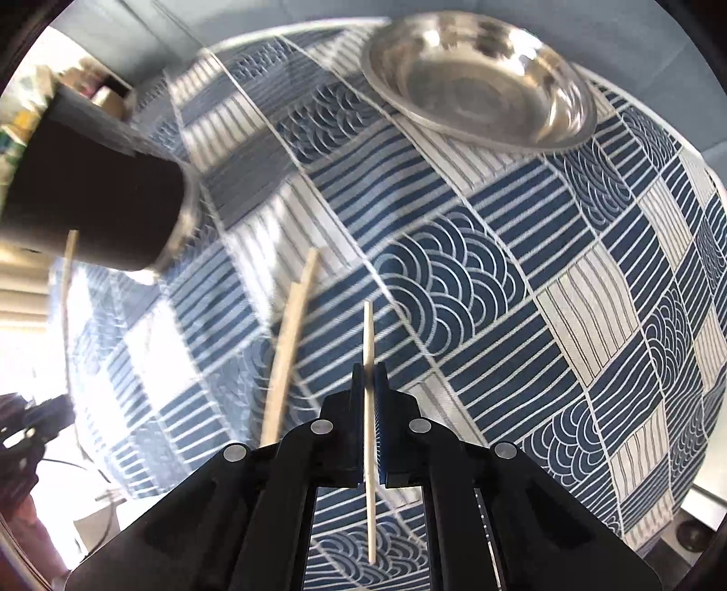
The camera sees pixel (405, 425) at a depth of 81 mm.
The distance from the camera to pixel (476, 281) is 151 mm.
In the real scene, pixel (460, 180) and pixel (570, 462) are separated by 206 mm, point to point.
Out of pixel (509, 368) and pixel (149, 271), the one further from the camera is pixel (149, 271).
